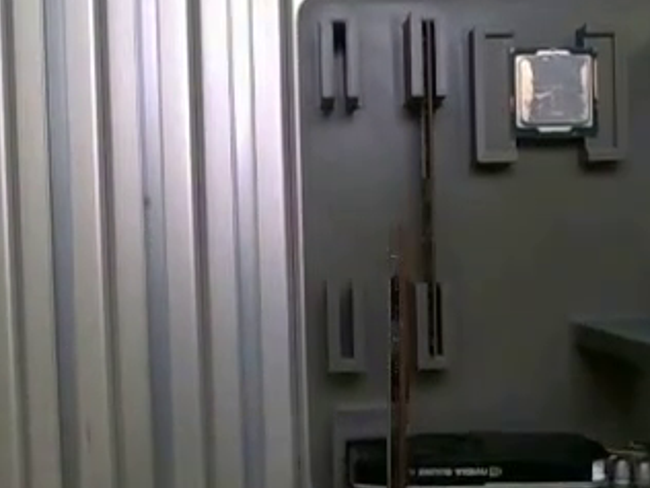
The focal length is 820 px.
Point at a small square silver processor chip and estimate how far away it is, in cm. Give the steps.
Location: (554, 103)
Endpoints: (554, 50), (554, 134)
Size in the image = 134 - 50 = 84 px
True size ≈ 3.4 cm
Depth = focal length · true size / size in the image = 820 · 3.4 / 84 = 33.2 cm
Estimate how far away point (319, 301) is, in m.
0.343
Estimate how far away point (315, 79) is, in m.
0.339
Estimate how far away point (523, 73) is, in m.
0.332
